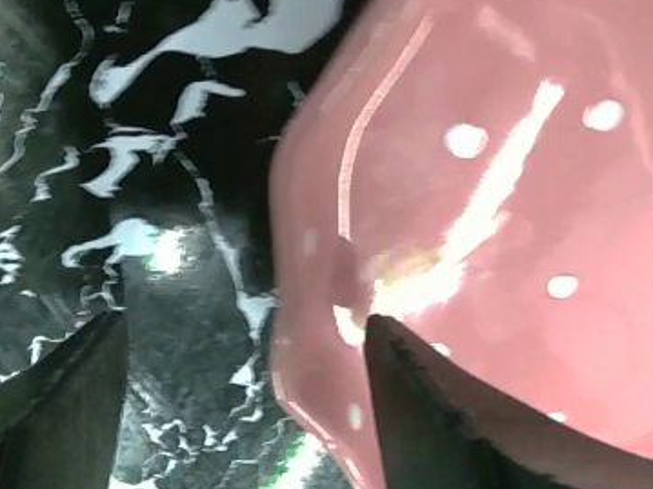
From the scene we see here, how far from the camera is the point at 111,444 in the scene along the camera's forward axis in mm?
130

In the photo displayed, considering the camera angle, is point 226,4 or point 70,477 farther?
point 226,4

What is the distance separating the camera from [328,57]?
138 mm

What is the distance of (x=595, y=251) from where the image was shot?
0.549ft

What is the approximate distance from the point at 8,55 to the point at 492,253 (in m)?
0.107

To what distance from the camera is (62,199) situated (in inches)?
5.48

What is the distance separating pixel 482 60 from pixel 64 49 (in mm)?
78

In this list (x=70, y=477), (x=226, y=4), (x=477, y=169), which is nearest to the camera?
(x=70, y=477)

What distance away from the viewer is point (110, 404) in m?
0.128

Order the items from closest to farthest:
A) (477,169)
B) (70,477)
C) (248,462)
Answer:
(70,477)
(477,169)
(248,462)

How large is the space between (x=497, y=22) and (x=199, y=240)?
74mm

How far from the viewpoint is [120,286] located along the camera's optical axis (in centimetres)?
15.3

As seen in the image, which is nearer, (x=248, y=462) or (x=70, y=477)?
(x=70, y=477)

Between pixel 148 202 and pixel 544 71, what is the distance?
8.3 centimetres

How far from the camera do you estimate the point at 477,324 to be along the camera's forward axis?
0.559 feet

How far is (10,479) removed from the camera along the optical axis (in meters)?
0.075

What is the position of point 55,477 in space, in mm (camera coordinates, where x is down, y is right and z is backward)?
(32, -37, -93)

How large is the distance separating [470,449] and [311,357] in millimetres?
75

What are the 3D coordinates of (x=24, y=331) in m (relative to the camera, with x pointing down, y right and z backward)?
(0.020, -0.067, -0.153)

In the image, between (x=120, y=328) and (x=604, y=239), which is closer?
(x=120, y=328)

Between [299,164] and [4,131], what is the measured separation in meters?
0.057

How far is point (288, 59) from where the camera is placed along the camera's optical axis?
137mm

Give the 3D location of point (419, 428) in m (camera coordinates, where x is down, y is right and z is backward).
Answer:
(0.027, 0.014, -0.108)
